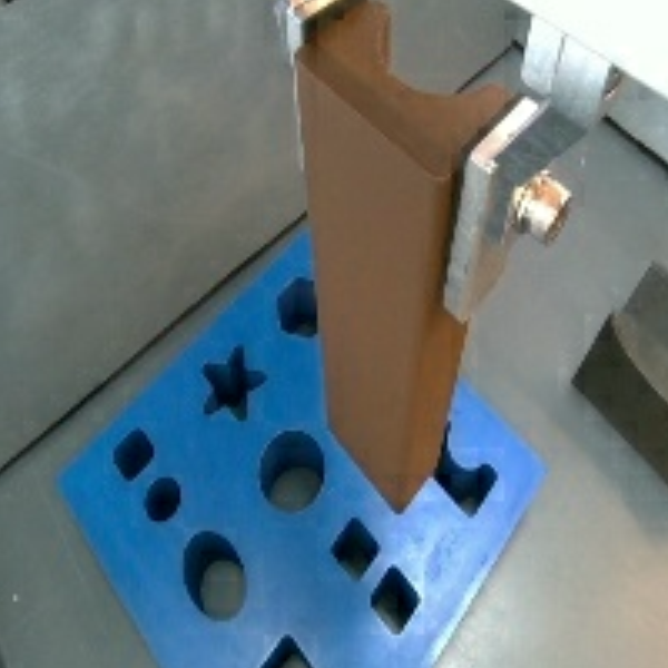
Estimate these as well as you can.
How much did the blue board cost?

Can't tell from the photo

Estimate the distance from the camera to the point at x=285, y=242.

0.482 m

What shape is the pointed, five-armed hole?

A star

Tell me the distance from the camera to the blue board at x=295, y=572.

0.313 m

distance from the point at x=305, y=479 to the blue board at x=295, y=572?

0.075 m

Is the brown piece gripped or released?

Gripped

What distance separates the point at x=459, y=215 from the camera?

0.118 m

